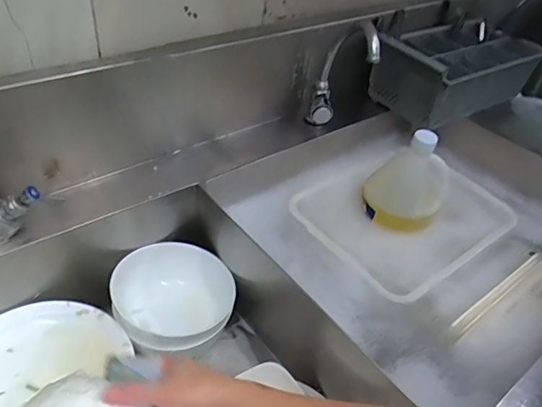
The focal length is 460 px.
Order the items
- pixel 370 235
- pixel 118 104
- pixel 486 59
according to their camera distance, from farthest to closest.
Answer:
pixel 486 59
pixel 370 235
pixel 118 104

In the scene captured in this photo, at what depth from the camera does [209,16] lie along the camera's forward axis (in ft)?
2.437

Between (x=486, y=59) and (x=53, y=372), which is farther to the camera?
(x=486, y=59)

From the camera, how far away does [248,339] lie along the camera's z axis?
76.5cm

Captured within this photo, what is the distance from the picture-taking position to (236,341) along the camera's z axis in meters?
0.763

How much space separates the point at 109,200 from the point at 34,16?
0.899 feet

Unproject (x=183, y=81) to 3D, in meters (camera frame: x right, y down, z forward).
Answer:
(-0.146, -0.203, 0.769)

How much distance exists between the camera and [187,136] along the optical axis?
80.6 cm

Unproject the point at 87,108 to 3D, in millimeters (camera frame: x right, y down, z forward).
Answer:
(-266, -137, 669)

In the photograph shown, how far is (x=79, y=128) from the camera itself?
0.674m

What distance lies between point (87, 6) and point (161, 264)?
39.3 centimetres

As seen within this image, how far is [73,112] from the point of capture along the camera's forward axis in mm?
659

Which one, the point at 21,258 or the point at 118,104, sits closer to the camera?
the point at 21,258

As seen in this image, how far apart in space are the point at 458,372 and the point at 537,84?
1.016 meters

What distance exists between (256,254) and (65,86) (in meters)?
0.352

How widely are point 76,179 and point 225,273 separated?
0.273m

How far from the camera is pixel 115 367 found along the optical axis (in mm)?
440

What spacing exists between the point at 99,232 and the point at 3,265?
0.133m

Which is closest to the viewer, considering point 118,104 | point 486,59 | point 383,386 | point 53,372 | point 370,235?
point 383,386

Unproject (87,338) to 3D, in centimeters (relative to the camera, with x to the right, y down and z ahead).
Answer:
(-25.7, 18.9, 64.8)

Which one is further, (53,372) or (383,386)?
(53,372)

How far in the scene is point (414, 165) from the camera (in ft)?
2.659

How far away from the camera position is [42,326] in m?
0.638
